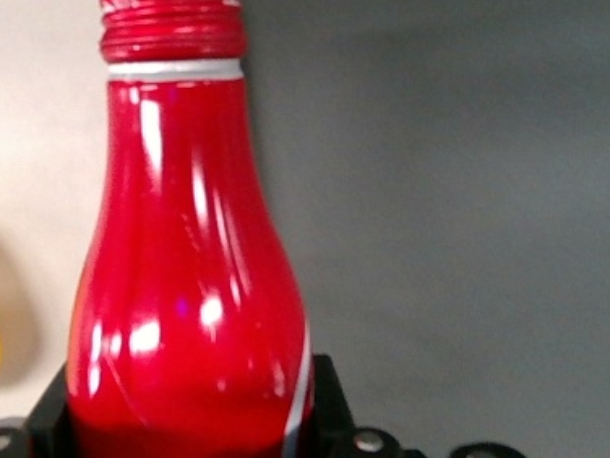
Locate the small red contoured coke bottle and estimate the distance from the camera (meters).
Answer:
[187,314], 0.111 meters

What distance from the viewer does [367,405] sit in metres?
0.288

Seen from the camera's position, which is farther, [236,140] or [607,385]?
[607,385]

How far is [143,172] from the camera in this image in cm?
11.0

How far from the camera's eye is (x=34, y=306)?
0.861 feet

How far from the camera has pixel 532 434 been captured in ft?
0.972

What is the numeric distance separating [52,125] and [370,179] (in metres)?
0.134

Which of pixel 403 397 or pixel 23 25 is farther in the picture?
pixel 403 397

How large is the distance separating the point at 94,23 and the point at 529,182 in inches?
7.47

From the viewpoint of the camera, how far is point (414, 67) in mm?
254

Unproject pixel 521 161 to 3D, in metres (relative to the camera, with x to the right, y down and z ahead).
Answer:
(0.088, -0.028, 0.267)

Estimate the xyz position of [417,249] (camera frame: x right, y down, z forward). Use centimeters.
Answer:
(4.7, 0.8, 27.2)

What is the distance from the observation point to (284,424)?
121mm

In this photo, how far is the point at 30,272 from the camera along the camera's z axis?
25.9 cm

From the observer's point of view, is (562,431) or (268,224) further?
(562,431)

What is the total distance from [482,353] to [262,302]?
19.2 cm

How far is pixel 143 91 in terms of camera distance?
10.8 cm

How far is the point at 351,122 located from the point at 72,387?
0.169 meters
